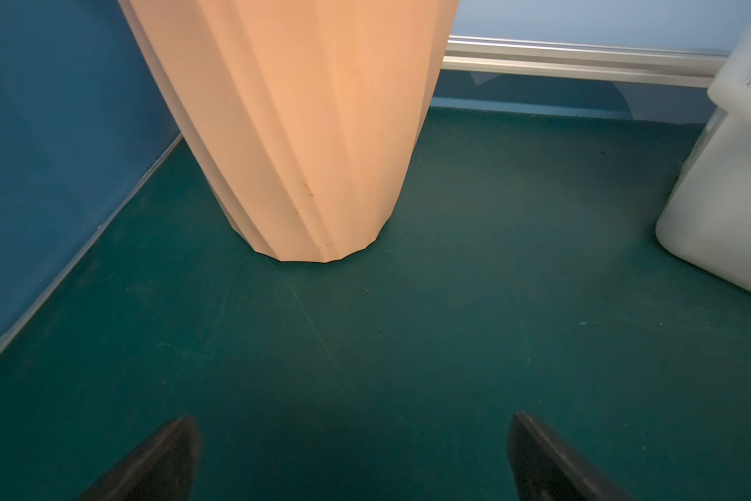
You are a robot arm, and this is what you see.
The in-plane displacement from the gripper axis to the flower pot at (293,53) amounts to 24 mm to the left and 91 mm up.
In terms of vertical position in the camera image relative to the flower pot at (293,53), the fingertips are further down.
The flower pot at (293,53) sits 122 mm from the gripper's fingertips.
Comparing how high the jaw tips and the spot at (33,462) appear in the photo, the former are higher.
